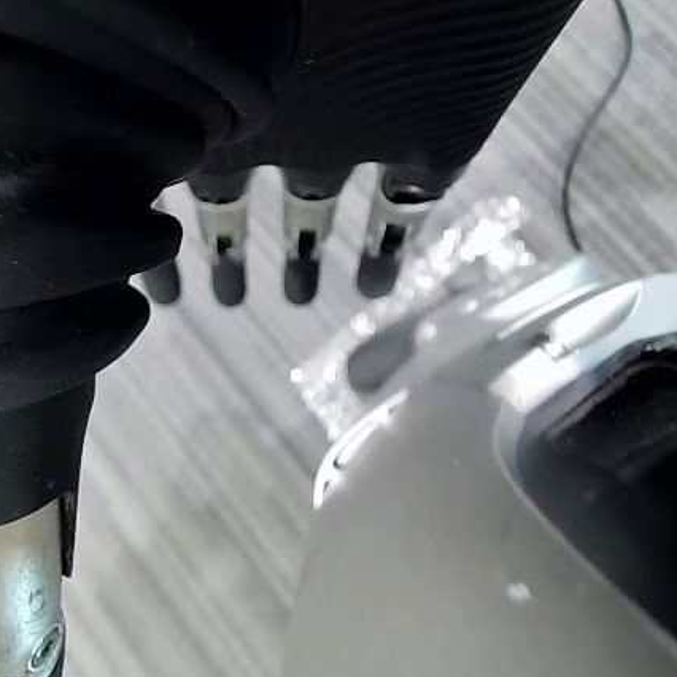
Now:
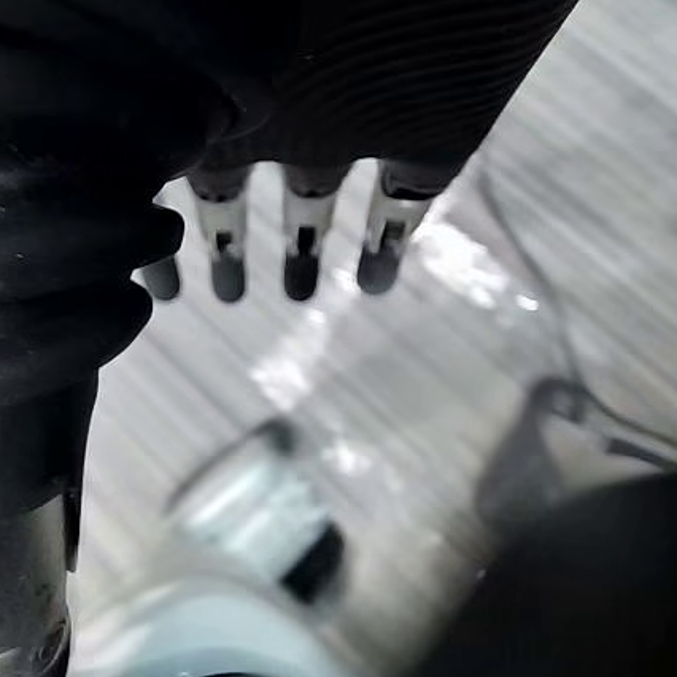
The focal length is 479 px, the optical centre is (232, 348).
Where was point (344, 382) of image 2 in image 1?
[384, 393]
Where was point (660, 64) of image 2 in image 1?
out of view
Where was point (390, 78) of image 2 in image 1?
on the gripper
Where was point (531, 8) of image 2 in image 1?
on the gripper
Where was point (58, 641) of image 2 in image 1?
on the gripper
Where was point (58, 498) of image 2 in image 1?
on the gripper
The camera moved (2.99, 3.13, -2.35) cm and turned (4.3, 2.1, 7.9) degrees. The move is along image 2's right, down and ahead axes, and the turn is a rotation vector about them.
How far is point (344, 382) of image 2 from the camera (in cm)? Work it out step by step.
In image 1: (384, 393)
Lens distortion: small
Without the rotation = (384, 393) rotated by (-4.3, -2.1, -7.9) degrees = (373, 409)
Shift in x = 373 − 344 = 29 px
Pixels from centre = 373 − 232 = 141 px
Depth = (focal length × move right − pixels from centre × move ahead) / shift = (479 × 2.99 − 141 × (-2.35)) / 29 = (1432.21 − (-331.35)) / 29 = 1763.56 / 29 = 60.8 cm
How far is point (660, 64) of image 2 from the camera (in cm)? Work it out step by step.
In image 1: out of view, so can't triangulate
Depth by eye ≈ 55.1 cm
